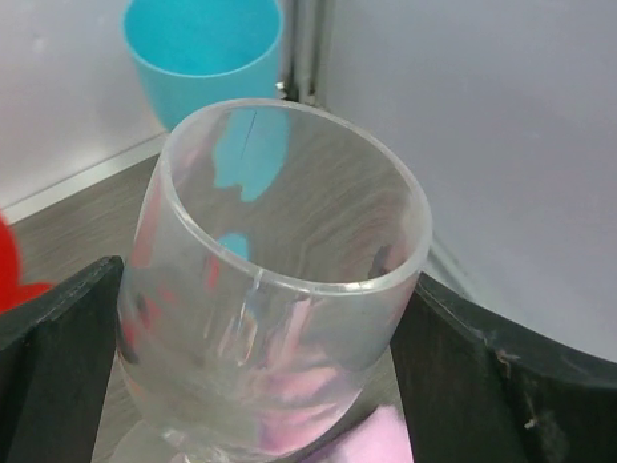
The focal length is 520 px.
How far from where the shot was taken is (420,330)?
11.8cm

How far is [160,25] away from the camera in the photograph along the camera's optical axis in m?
0.281

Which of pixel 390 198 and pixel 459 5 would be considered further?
pixel 459 5

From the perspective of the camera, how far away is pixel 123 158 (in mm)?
421

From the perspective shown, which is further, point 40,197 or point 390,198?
point 40,197

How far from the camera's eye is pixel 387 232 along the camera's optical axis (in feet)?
0.437

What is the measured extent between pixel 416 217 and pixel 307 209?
1.46 inches

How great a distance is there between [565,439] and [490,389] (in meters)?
0.020

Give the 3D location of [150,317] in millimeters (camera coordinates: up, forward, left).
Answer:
(-19, 113, 35)

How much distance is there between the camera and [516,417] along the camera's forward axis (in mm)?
76

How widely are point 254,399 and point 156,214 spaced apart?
0.045m

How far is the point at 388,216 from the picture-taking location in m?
0.132

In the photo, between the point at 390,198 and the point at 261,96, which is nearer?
the point at 390,198

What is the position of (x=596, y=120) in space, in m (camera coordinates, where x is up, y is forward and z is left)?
(0.053, 0.258, -0.137)

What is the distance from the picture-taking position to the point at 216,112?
0.410 feet

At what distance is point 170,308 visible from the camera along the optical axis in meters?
0.107

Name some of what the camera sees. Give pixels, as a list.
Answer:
- clear wine glass (267, 284)

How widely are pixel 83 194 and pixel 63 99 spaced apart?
7.9 centimetres
